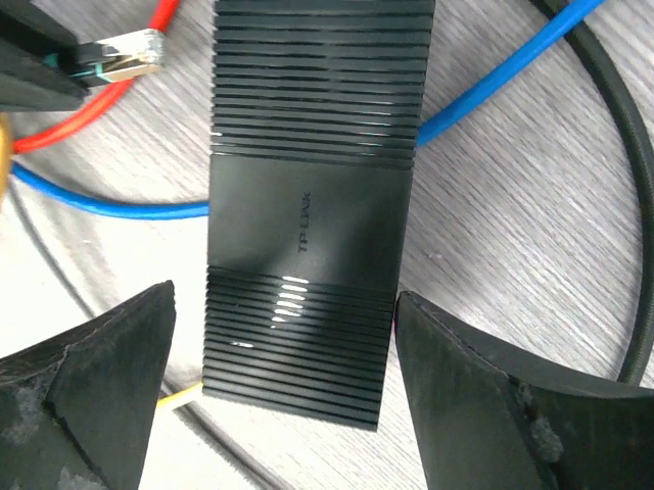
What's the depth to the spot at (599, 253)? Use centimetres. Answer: 16.5 centimetres
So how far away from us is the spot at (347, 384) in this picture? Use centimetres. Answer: 15.5 centimetres
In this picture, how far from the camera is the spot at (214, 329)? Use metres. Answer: 0.157 metres
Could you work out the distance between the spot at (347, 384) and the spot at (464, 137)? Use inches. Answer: 3.8 inches
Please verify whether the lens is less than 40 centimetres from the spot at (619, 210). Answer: yes
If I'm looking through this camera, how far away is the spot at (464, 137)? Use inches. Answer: 6.3 inches
